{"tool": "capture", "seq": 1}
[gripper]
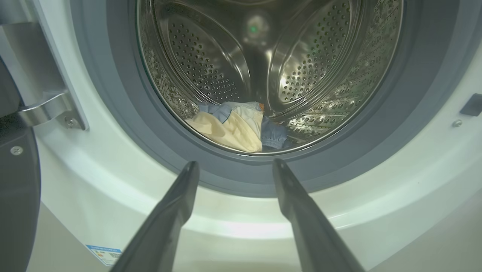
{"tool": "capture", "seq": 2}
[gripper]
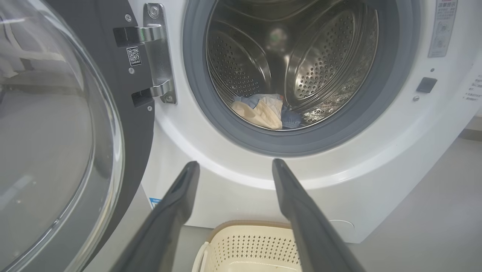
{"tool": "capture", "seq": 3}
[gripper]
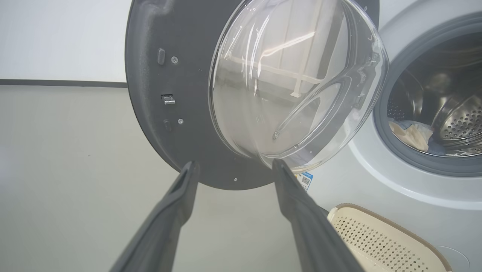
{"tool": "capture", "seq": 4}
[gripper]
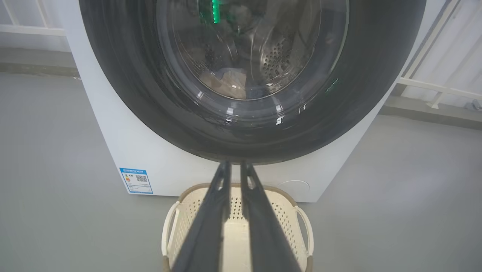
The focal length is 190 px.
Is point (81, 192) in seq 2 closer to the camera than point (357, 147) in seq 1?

yep

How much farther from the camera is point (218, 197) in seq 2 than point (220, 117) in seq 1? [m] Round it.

0.09

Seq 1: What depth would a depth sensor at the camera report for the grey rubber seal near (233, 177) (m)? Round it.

0.24

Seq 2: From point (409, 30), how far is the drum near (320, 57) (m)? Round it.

0.32

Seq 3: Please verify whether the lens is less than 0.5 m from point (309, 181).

nope

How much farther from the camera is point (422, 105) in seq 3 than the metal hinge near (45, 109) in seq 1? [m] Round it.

0.46

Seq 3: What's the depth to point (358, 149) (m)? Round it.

0.51

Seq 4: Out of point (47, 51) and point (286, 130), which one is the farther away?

point (47, 51)

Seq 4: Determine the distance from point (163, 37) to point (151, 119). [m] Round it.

0.14

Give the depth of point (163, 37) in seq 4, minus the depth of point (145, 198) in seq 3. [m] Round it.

-0.33

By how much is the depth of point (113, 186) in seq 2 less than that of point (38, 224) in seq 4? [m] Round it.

0.29

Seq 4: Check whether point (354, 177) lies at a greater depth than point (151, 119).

yep

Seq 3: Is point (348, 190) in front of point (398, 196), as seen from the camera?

nope

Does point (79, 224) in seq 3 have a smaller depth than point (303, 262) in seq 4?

nope

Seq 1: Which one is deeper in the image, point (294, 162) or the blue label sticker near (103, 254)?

blue label sticker near (103, 254)

